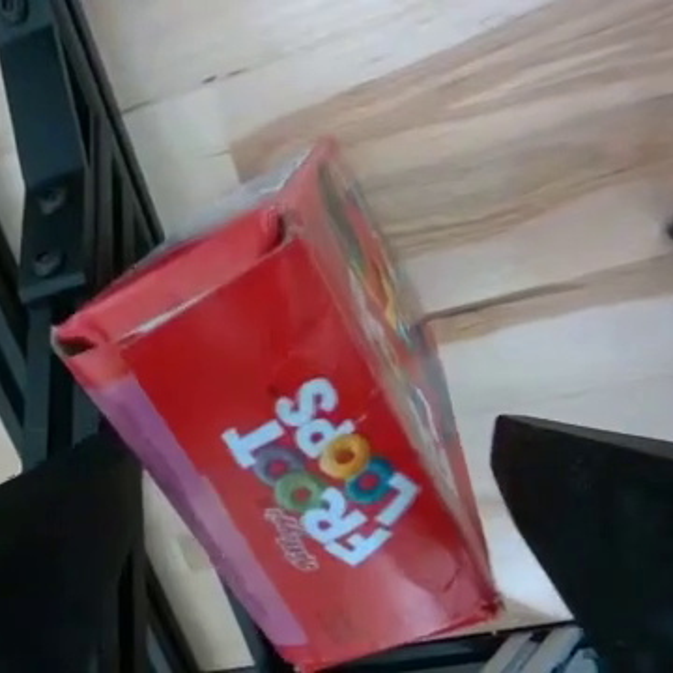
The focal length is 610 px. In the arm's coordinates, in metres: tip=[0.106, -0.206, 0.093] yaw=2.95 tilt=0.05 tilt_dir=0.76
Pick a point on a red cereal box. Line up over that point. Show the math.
Red cereal box: at (247, 354)
Going straight down, the gripper lands at: (315, 447)
Gap right in the image ≈ -0.011 m
Gap up in the image ≈ 0.027 m
Image right, in the arm's axes = (cos(yaw), sin(yaw)) = (cos(2.95), sin(2.95)) = (-0.982, 0.190)
Image up, in the arm's axes = (-sin(yaw), cos(yaw)) = (-0.190, -0.982)
Move = gap right * image right + gap up * image up = -0.011 * (-0.982, 0.190) + 0.027 * (-0.190, -0.982) = (0.006, -0.029) m
New position = tip + move = (0.106, -0.206) + (0.006, -0.029) = (0.112, -0.235) m
Length of the move = sqrt(0.006^2 + (-0.029)^2) = 0.030 m
Lined up before the move (within 0.02 m)? 0.030 >= 0.02, so no
